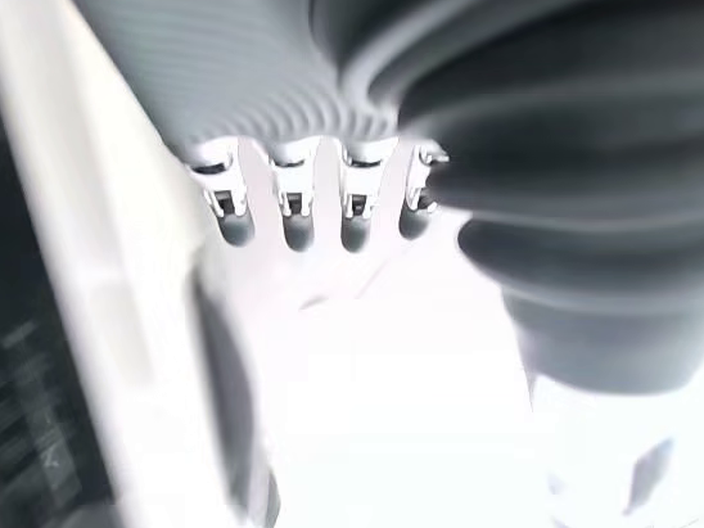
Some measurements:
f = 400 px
[INFO] the point at (468, 148) z-depth: 0.068 m
[INFO] depth to the point at (497, 181): 0.064 m
[INFO] camera range to the point at (587, 382): 0.090 m
[INFO] est. distance the point at (474, 207) to the point at (468, 148): 0.010 m
[INFO] the point at (272, 57) range from camera: 0.075 m
[INFO] the point at (474, 207) depth (from camera): 0.069 m
[INFO] the point at (272, 57) ↔ the point at (497, 181) distance: 0.045 m
